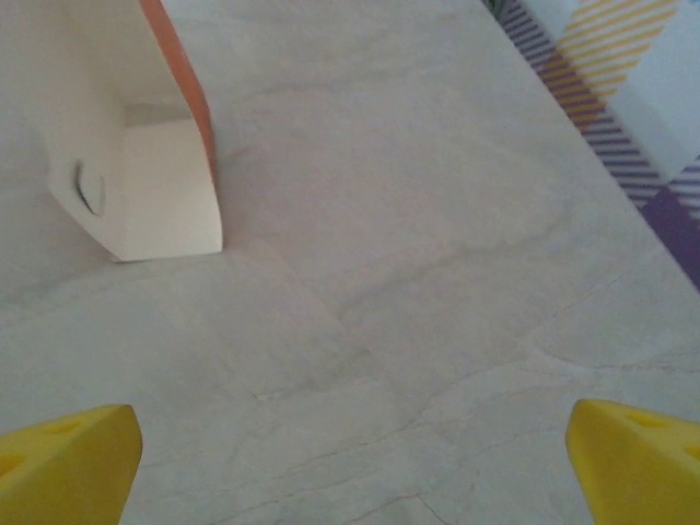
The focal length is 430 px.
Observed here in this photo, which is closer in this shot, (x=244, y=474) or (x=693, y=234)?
(x=244, y=474)

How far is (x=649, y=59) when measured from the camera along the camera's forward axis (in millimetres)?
320

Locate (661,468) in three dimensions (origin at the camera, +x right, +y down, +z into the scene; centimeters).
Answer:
(5.0, 3.2, 6.7)

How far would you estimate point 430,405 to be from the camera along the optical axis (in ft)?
0.656

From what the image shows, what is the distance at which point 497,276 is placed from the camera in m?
0.241

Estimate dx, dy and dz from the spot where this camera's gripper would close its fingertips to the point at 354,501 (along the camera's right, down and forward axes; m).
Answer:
(0.003, 0.063, 0.083)

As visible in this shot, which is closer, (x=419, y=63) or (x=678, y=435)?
(x=678, y=435)

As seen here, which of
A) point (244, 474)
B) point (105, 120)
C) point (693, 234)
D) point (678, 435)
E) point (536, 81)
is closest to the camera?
point (678, 435)

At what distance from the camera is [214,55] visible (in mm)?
321

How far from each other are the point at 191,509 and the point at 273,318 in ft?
0.286

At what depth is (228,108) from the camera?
0.291 metres

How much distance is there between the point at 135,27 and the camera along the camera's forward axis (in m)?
0.229

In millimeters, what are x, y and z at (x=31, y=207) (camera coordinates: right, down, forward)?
(-173, -31, 235)

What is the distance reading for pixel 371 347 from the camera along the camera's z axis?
0.211 m

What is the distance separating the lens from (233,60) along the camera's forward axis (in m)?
0.319

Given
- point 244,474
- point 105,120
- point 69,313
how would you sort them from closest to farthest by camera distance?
point 244,474 → point 69,313 → point 105,120

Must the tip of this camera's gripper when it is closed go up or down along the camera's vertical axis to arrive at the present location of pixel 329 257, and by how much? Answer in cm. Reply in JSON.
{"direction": "up", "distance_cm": 3.9}

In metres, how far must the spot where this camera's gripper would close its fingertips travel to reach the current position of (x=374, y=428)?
0.107

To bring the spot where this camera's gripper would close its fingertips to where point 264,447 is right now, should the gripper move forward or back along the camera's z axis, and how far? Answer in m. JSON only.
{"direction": "forward", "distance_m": 0.090}

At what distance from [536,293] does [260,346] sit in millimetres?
152

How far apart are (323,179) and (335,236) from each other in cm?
4.3

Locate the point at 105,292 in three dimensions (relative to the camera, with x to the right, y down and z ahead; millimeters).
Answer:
(-119, 14, 213)

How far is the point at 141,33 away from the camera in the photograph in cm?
23.3

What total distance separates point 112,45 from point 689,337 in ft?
1.169

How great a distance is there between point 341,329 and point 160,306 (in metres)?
0.091
